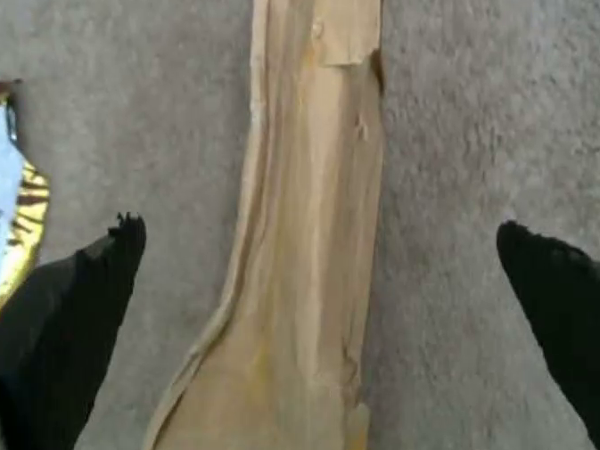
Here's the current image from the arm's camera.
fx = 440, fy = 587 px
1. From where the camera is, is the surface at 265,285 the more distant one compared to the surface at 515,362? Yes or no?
No.
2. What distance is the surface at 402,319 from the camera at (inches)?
Approx. 7.5 in.
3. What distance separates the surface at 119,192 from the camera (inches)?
Approx. 7.9 in.
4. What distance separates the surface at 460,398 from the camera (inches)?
Approx. 7.2 in.
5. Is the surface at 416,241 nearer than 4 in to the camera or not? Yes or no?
No.
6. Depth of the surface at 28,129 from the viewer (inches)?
Approx. 8.3 in.
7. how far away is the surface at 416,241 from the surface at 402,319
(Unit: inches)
Approx. 1.1 in.
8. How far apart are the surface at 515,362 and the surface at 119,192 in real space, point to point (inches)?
Approx. 7.3 in.
